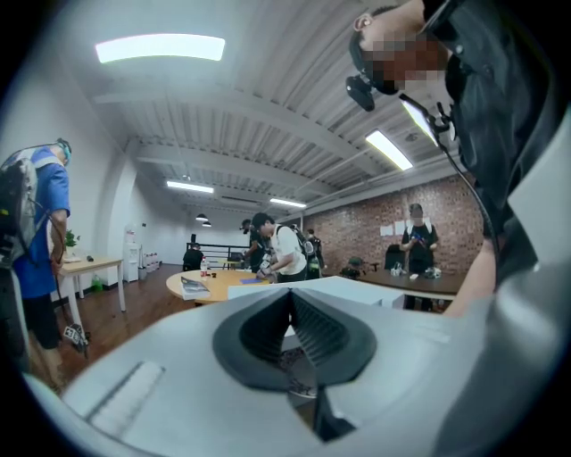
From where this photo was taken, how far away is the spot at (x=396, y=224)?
2.424 meters

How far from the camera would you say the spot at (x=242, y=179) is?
3.655 meters

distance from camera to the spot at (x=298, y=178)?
3.287 meters

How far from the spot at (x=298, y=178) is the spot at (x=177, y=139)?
2.774 meters

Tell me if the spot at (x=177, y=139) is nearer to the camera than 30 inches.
no

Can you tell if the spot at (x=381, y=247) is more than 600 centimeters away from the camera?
no

